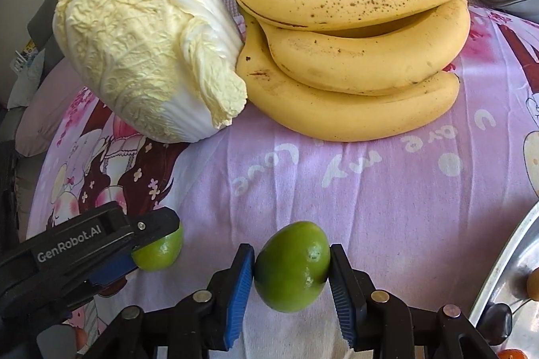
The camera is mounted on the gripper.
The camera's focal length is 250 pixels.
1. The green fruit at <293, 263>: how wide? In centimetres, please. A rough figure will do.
roughly 3 centimetres
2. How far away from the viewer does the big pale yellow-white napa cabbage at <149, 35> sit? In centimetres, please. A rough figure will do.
roughly 9 centimetres
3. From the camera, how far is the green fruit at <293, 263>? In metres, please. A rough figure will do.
roughly 0.10 metres
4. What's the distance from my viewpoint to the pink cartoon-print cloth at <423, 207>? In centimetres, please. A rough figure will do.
roughly 14 centimetres
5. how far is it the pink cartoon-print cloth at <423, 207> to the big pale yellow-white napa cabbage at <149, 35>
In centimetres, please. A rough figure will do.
roughly 18 centimetres
